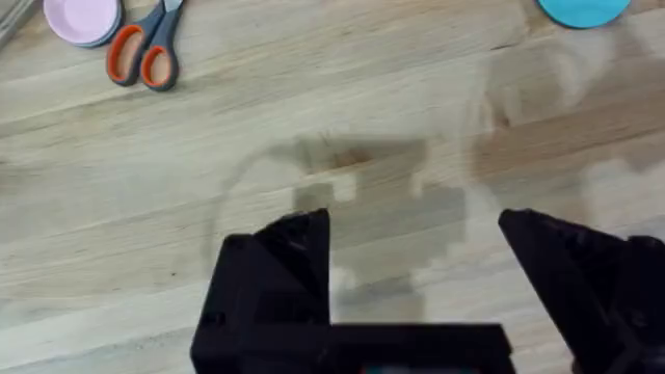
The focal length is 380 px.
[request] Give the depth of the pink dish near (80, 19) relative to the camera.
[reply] Approx. 42.2cm
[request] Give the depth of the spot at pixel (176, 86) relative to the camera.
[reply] Approx. 43.3cm
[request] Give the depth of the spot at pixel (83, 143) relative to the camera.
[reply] Approx. 43.5cm
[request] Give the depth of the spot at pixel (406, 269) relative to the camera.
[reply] Approx. 43.5cm
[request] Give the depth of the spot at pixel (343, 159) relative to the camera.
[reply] Approx. 43.3cm
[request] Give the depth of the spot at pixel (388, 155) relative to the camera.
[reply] Approx. 43.3cm
